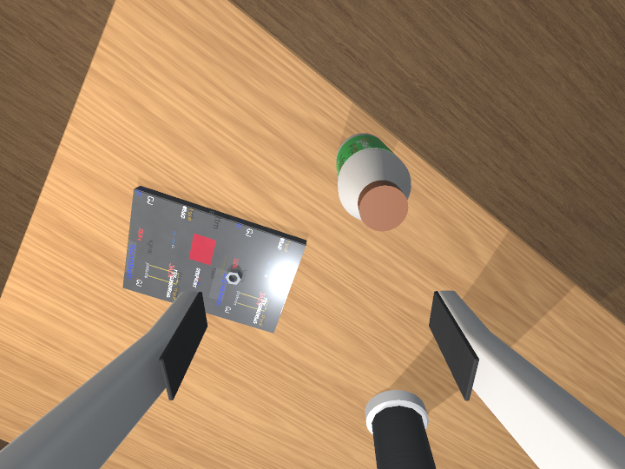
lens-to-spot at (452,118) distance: 1.164 m
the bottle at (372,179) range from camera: 0.216 m
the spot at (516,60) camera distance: 1.082 m
